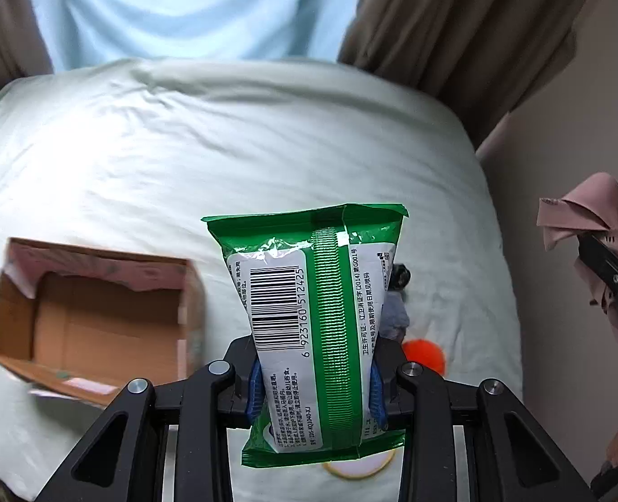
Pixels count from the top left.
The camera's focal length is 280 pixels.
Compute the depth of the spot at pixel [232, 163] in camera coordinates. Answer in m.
That's 0.447m.
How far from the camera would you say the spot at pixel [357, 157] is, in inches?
Approximately 20.0in.
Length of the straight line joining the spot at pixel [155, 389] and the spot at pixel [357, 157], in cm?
That's roughly 51.0cm.
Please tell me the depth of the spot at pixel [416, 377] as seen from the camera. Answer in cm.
Looks like 7.4cm.
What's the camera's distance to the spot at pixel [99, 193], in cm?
It's 37.2cm away.
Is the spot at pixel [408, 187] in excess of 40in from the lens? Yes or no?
No
